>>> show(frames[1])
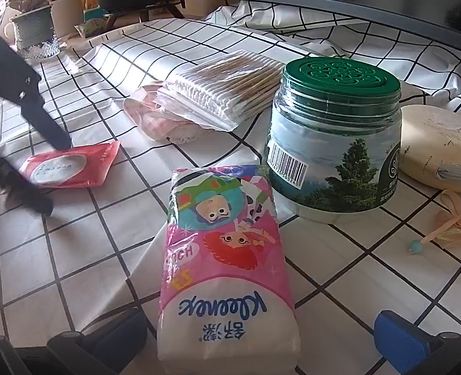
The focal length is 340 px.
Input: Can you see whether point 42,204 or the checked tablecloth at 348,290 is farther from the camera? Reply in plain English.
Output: I'd go with point 42,204.
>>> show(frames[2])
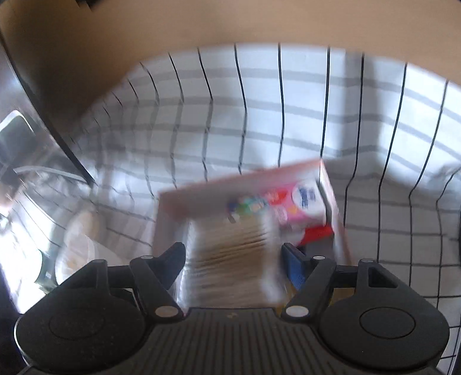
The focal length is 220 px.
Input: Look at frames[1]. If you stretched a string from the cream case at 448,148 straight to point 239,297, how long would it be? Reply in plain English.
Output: Straight line: 172 mm.
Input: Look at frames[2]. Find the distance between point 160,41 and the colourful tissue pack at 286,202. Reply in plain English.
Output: It comes to 238 mm.
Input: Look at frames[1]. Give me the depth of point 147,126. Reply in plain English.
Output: Looks like 275 mm.
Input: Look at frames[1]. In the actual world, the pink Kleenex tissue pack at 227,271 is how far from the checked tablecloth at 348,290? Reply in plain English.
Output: Straight line: 63 mm.
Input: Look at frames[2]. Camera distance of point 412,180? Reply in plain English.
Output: Point 412,180 sits about 185 mm away.
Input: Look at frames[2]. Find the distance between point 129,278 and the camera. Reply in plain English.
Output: Depth: 74 mm.
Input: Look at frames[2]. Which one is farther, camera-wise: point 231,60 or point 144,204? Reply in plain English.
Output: That would be point 144,204.
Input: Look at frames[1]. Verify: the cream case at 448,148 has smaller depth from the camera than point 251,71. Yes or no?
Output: Yes
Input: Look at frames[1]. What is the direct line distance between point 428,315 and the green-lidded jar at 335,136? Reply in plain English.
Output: Roughly 97 mm in a straight line.
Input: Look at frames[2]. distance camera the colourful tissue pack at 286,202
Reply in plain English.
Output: About 234 mm from the camera.
